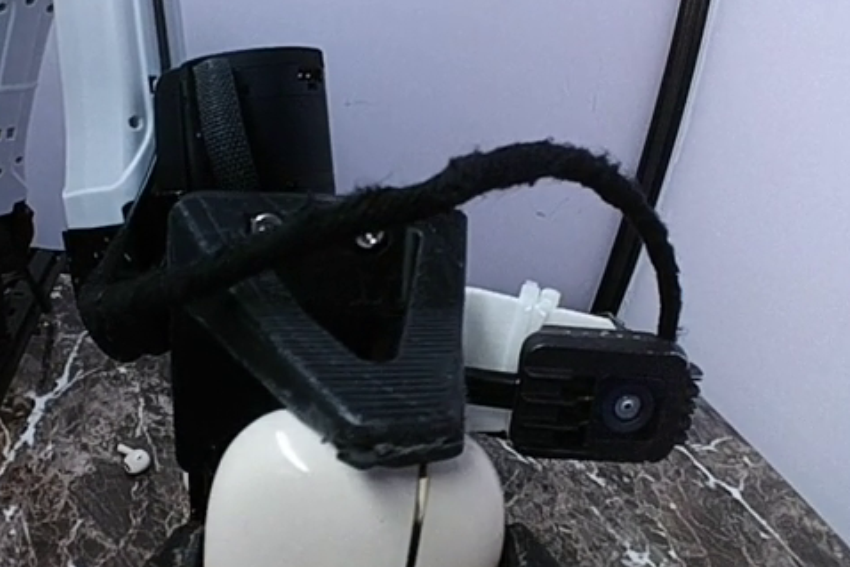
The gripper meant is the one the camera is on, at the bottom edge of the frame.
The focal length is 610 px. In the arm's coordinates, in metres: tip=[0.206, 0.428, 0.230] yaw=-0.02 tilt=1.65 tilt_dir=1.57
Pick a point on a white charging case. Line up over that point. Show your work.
White charging case: at (329, 521)
Where the gripper would land: (349, 556)
Gap right in the picture ≈ -0.007 m
Gap up in the picture ≈ -0.009 m (measured in the arm's xy plane; from this camera angle, the point appears above the landing spot)
Picture right, in the arm's axes = (cos(yaw), sin(yaw)) = (cos(-0.02), sin(-0.02)) = (1.000, -0.020)
Picture up, in the arm's axes = (-sin(yaw), cos(yaw)) = (0.020, 1.000)
Move = gap right × picture right + gap up × picture up = -0.007 × (1.000, -0.020) + (-0.009) × (0.020, 1.000) = (-0.007, -0.009) m
Goal = tip + move = (0.206, 0.428) + (-0.007, -0.009) = (0.199, 0.419) m
Length of the move = √((-0.007)² + (-0.009)²) = 0.011 m
Lined up before the move (within 0.02 m)? 0.011 < 0.02, so yes
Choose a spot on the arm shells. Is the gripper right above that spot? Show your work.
Arm shells: at (100, 16)
Where the gripper would land: (349, 556)
Gap right in the picture ≈ -0.125 m
Gap up in the picture ≈ 0.187 m
Picture right, in the arm's axes = (cos(yaw), sin(yaw)) = (cos(-0.02), sin(-0.02)) = (1.000, -0.020)
Picture up, in the arm's axes = (-sin(yaw), cos(yaw)) = (0.020, 1.000)
Move = gap right × picture right + gap up × picture up = -0.125 × (1.000, -0.020) + 0.187 × (0.020, 1.000) = (-0.121, 0.190) m
Goal = tip + move = (0.206, 0.428) + (-0.121, 0.190) = (0.085, 0.618) m
Length of the move = √((-0.121)² + 0.190²) = 0.225 m
Lined up (within 0.02 m)? 0.225 ≥ 0.02, so no
